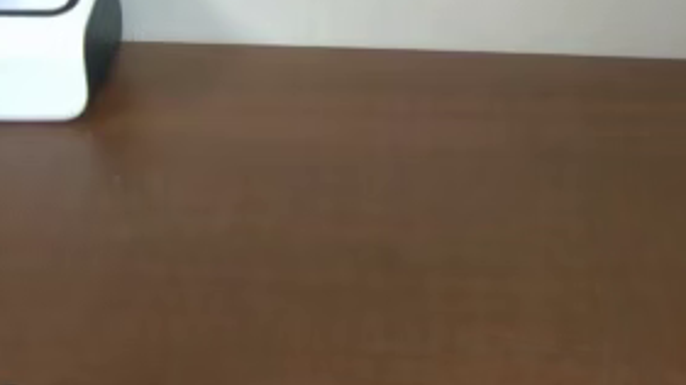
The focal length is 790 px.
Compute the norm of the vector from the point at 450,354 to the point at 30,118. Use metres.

roughly 0.328 m

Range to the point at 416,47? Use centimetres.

Somewhere near 62.8 cm.

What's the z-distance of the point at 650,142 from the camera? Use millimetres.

Roughly 498 mm.

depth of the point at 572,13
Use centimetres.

Its depth is about 60.0 cm.

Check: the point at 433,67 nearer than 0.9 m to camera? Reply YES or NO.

YES

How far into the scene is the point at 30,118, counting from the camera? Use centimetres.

Roughly 52.7 cm from the viewpoint.

